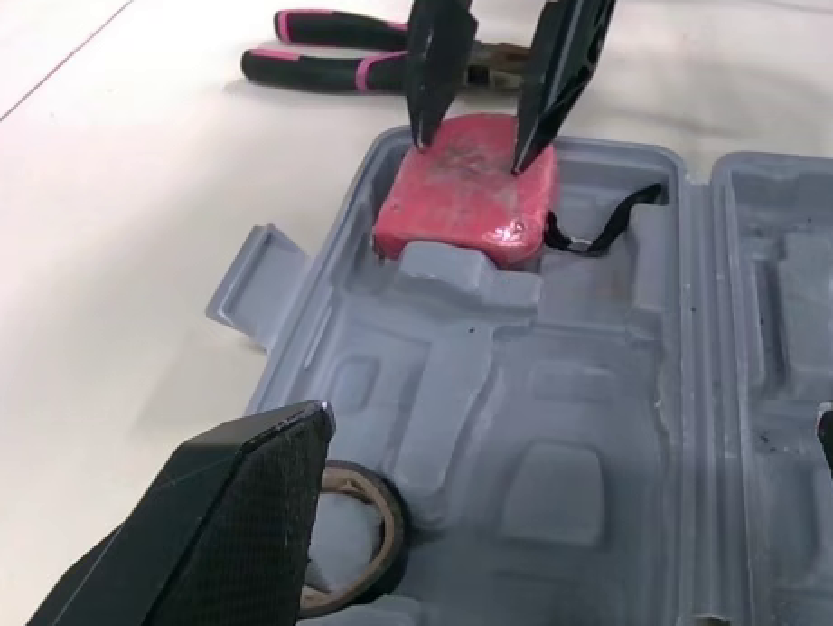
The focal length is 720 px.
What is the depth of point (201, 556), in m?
0.063
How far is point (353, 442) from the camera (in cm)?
19.9
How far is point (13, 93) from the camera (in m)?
0.332
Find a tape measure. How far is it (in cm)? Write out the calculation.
Position in the image: (465, 189)
Edge pixels: (394, 181), (553, 194)
Size in the image = √((553 − 394)² + (194 − 181)²) = 160 px
Actual size ≈ 5.6 cm
Depth = focal length × actual size / size in the image = 720 × 5.6 / 160 = 25.2 cm
